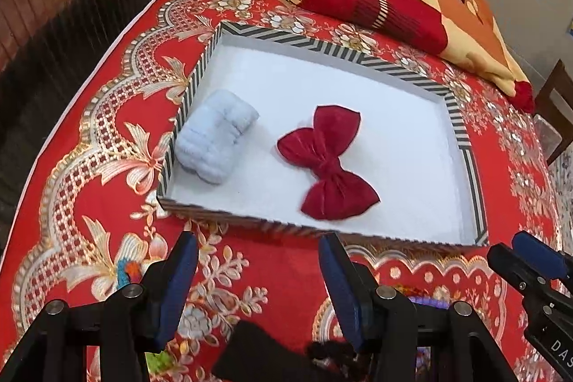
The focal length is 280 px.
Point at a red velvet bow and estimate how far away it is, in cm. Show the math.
Location: (326, 170)
Edge pixels: (314, 112), (339, 220)
Span in the image = √((339 − 314)² + (220 − 112)²) = 111 px
Real span ≈ 10.3 cm
Depth = focal length × real span / span in the image = 280 × 10.3 / 111 = 26.0 cm
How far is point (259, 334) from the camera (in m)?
0.174
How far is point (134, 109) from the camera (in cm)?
26.7
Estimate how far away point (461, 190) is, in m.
0.273
